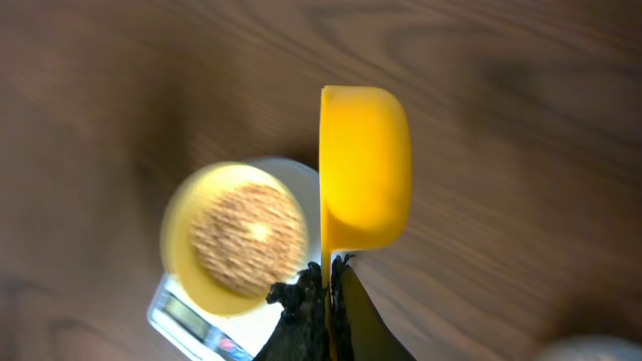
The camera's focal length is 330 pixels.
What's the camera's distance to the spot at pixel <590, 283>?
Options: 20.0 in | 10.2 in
10.2 in
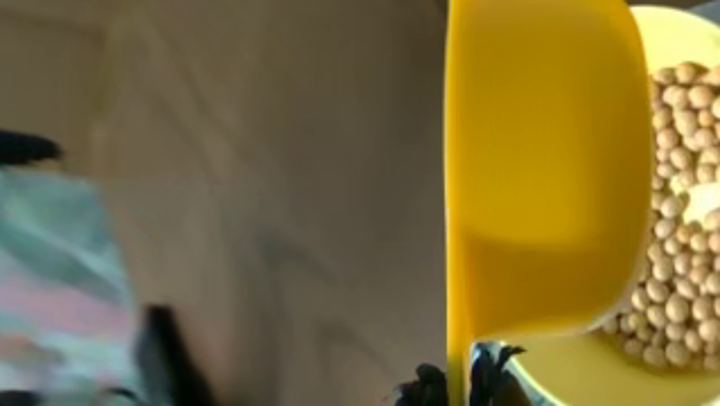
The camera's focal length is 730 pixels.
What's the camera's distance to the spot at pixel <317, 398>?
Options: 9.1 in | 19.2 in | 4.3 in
19.2 in
